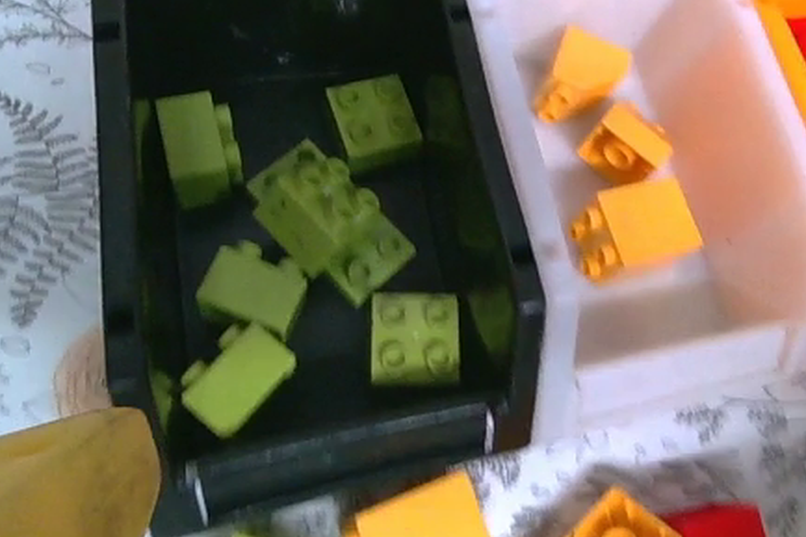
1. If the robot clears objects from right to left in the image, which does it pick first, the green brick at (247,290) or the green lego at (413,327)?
the green lego
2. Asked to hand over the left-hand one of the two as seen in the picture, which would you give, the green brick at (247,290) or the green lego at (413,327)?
the green brick
